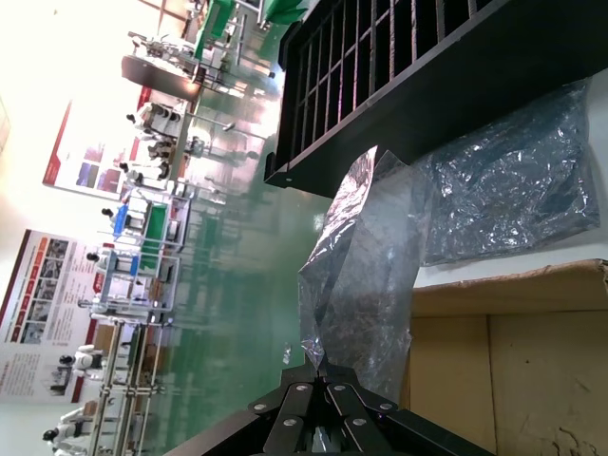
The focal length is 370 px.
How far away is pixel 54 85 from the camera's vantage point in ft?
22.525

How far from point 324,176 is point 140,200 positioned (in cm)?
696.7

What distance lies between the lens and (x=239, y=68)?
5.743 metres

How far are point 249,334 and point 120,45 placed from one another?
22.441 ft

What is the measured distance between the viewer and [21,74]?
6.614 m

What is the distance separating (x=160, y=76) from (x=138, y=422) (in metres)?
6.235

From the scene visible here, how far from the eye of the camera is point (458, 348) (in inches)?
17.28

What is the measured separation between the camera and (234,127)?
5345 mm

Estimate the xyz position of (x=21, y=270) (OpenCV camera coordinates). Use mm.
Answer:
(-4841, 763, 6372)

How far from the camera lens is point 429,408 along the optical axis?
17.89 inches

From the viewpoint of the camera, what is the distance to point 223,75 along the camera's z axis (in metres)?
6.710

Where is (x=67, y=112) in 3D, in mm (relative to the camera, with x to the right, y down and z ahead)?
(-4398, -2139, 6949)

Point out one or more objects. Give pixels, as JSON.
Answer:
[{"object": "bag", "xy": [366, 275]}]

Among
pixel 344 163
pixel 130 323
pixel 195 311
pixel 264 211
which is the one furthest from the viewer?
pixel 130 323

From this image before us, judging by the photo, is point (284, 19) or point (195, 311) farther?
point (195, 311)

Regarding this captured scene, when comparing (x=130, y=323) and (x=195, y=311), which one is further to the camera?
(x=130, y=323)

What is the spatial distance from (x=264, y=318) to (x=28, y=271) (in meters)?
5.533

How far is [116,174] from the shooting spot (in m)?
7.222
